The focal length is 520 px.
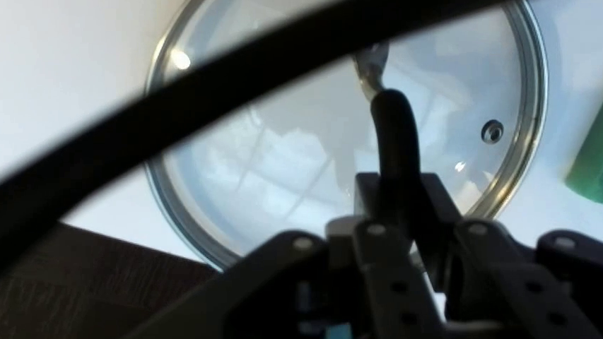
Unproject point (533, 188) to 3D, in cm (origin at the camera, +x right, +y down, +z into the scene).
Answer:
(12.2, 1.0, 27.4)

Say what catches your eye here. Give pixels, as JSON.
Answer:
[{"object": "thick black cable", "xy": [297, 54]}]

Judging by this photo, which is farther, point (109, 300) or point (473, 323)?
point (109, 300)

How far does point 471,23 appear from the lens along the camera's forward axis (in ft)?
0.734

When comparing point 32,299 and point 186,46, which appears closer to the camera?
point 186,46

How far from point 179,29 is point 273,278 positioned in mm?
131

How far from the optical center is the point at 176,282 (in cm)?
109.1

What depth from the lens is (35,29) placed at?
0.651 feet

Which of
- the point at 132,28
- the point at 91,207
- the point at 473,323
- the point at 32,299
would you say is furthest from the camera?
the point at 32,299

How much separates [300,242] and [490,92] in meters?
0.159

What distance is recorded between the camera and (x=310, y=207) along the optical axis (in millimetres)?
255

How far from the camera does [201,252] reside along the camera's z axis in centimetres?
24.3

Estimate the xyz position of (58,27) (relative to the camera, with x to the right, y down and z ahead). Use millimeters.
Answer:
(-94, -55, 199)

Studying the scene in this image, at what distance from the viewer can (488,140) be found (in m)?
0.253

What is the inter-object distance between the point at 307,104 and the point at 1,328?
1.101 meters

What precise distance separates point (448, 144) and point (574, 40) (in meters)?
0.073

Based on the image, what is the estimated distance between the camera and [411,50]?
226mm

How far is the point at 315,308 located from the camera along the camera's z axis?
123 millimetres
